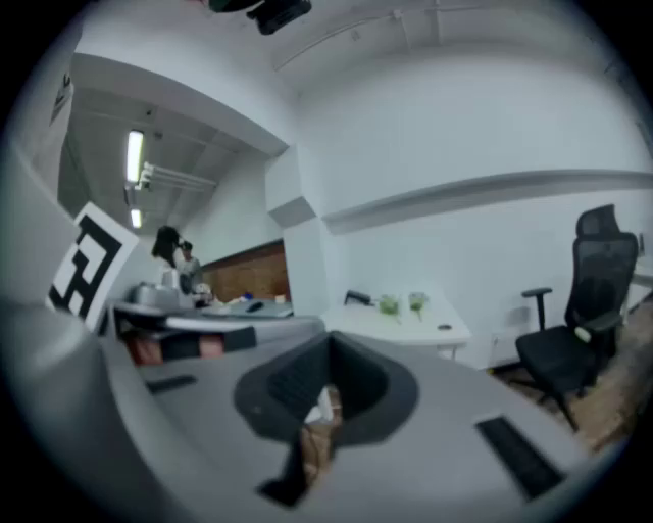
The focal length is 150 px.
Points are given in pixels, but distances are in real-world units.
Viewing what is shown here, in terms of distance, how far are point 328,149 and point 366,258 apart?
1005 millimetres

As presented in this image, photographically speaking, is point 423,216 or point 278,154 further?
point 278,154

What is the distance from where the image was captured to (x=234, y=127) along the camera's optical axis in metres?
0.86

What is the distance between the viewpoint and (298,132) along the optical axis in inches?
53.45

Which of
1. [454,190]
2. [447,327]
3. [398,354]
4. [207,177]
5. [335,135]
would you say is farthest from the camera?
[207,177]

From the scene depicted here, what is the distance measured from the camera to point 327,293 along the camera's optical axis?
1.17 meters

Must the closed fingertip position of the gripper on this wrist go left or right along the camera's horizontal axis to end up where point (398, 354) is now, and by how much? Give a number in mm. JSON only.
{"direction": "right", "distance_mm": 45}

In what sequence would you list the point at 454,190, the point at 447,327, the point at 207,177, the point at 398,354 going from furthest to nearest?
1. the point at 207,177
2. the point at 454,190
3. the point at 447,327
4. the point at 398,354

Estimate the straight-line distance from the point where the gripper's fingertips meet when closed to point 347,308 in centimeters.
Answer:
100.3

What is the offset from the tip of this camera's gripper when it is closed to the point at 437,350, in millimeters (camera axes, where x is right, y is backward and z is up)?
(431, -362, -304)

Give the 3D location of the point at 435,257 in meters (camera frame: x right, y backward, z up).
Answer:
(0.753, -0.949, 0.003)

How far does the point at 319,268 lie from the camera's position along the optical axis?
1.20m

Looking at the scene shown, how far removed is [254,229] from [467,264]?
209.9cm

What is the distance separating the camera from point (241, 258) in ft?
7.16

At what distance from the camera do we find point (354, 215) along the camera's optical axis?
49.36 inches

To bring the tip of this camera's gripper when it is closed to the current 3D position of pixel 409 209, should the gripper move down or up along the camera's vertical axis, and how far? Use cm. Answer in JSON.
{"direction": "up", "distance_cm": 41.0}

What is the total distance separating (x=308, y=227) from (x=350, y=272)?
0.51 meters

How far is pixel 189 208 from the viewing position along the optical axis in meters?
3.49

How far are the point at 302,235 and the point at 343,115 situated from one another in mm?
1174

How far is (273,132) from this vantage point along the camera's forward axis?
105.1cm

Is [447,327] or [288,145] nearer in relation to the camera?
[447,327]

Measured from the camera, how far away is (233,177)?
7.061 feet

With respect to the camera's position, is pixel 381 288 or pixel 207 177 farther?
pixel 207 177

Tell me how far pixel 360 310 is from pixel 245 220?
1805mm

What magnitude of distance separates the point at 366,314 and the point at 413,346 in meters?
0.39

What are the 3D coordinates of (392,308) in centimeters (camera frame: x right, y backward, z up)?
(35.8, -78.9, -27.9)

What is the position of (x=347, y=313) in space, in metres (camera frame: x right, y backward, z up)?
(0.130, -0.961, -0.354)
